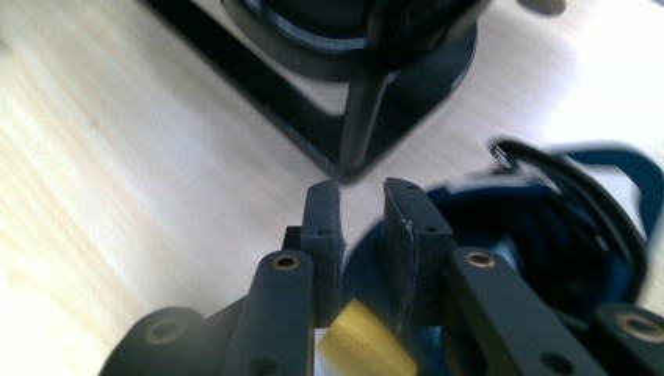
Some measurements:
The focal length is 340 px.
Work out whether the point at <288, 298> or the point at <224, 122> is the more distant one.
point at <224, 122>
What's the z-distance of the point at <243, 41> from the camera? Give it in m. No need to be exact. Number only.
0.25
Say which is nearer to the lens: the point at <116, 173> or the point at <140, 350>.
point at <140, 350>
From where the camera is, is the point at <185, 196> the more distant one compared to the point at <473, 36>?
No
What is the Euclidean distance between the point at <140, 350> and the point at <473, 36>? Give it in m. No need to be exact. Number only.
0.29
